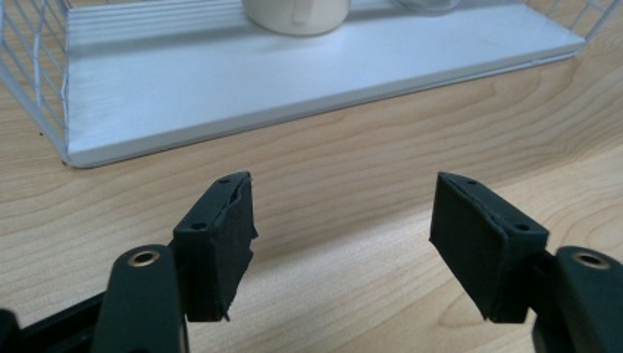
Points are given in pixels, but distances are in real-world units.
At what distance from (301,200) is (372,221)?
0.124 ft

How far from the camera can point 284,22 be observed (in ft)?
0.735

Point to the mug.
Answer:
(297,13)

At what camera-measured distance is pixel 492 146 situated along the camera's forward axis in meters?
0.207

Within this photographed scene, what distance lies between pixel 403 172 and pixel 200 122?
0.388 feet

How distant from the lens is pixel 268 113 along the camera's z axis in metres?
0.189

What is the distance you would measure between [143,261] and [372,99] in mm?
185

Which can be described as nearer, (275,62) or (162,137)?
(162,137)

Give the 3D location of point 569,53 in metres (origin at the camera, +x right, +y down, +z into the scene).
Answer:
(0.230, -0.110, 0.282)

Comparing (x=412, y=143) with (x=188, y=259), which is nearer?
(x=188, y=259)

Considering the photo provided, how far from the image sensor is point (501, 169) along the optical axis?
195mm

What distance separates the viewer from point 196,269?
0.070 metres

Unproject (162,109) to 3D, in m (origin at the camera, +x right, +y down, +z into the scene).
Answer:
(-0.084, -0.038, 0.178)

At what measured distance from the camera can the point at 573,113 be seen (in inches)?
9.29

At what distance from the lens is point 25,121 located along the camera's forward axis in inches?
7.22

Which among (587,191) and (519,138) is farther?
(519,138)

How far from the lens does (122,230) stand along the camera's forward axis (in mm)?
148

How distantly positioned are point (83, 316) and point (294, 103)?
153mm
